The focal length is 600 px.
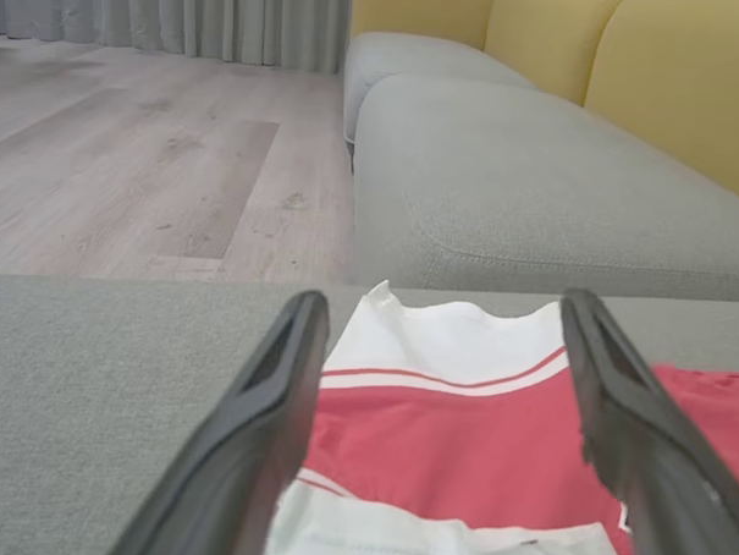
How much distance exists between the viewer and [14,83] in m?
2.427

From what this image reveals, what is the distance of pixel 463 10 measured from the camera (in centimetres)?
261.4

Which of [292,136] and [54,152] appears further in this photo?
[292,136]

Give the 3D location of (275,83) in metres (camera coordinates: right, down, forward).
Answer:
(-0.469, -0.978, 3.049)

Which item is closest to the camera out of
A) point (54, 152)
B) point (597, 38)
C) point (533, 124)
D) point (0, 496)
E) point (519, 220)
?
point (0, 496)

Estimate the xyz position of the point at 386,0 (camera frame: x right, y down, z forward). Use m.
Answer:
(0.075, -1.243, 2.643)

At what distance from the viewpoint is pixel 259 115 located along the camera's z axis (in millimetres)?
2432

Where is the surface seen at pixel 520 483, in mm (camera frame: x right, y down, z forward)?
(61, 83, 238)

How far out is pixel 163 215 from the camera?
143.0cm

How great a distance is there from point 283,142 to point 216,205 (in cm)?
65.3

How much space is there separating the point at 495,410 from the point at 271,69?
11.358 ft

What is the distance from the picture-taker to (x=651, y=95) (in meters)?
1.239

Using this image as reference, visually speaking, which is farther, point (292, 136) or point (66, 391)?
point (292, 136)

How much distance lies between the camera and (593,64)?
62.84 inches

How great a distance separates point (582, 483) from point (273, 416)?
0.191 metres

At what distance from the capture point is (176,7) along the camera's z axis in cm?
342.7

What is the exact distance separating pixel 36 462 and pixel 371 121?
1067mm

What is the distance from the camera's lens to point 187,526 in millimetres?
68

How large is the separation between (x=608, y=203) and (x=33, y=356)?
0.596 meters

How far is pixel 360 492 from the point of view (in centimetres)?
23.4

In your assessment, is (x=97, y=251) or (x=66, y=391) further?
(x=97, y=251)

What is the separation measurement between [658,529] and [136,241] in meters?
1.341

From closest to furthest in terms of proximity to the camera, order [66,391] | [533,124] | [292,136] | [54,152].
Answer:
[66,391]
[533,124]
[54,152]
[292,136]
